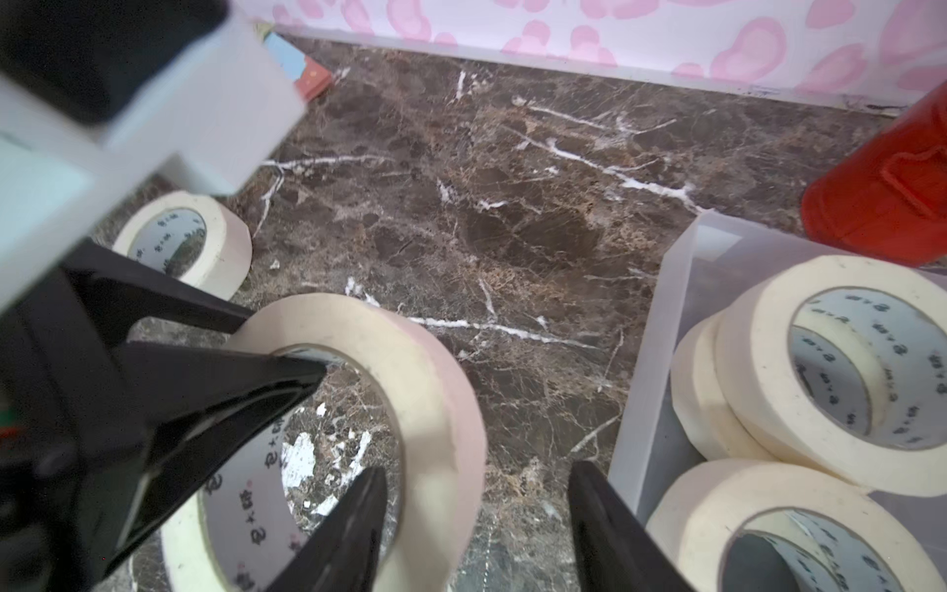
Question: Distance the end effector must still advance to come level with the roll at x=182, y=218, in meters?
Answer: about 0.268 m

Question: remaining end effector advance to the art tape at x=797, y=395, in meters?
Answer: about 0.072 m

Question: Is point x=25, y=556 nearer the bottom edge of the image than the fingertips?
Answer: yes

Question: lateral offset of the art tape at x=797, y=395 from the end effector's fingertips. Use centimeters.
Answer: 17.0 cm to the right

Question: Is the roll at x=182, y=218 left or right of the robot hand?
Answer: left

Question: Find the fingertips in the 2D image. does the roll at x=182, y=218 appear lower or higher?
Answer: higher

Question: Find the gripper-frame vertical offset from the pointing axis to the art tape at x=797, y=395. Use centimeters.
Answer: 3.2 cm down

